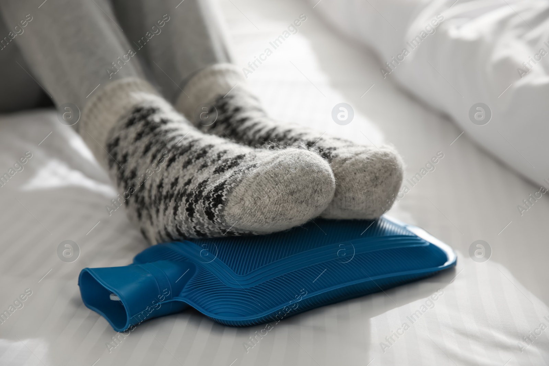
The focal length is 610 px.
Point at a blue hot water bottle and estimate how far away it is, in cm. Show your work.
Pixel: (265, 271)
Edge pixels: (84, 296), (449, 249)
Size in pixels = sqrt((449 - 84)**2 + (296 - 249)**2) = 368 px
Real size ~ 29.0 cm
Depth = focal length * real size / size in pixels = 610 * 29.0 / 368 = 48.1 cm
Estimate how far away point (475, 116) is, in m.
0.677
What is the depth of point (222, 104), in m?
0.635
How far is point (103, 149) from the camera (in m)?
0.608
